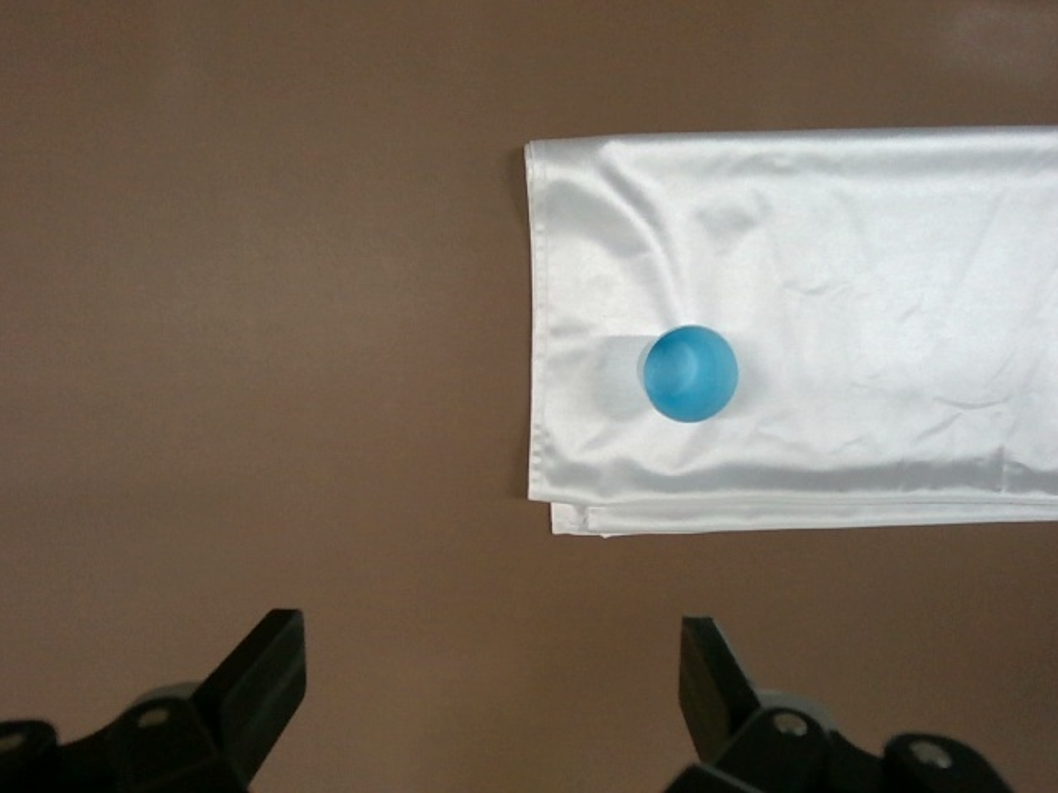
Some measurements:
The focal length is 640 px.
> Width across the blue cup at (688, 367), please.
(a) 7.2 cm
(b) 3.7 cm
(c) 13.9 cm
(a) 7.2 cm
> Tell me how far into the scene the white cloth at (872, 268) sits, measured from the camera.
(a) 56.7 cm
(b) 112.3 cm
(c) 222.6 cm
(a) 56.7 cm
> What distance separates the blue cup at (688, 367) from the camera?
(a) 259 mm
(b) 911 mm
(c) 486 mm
(c) 486 mm
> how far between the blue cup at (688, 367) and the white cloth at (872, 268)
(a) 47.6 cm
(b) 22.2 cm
(b) 22.2 cm
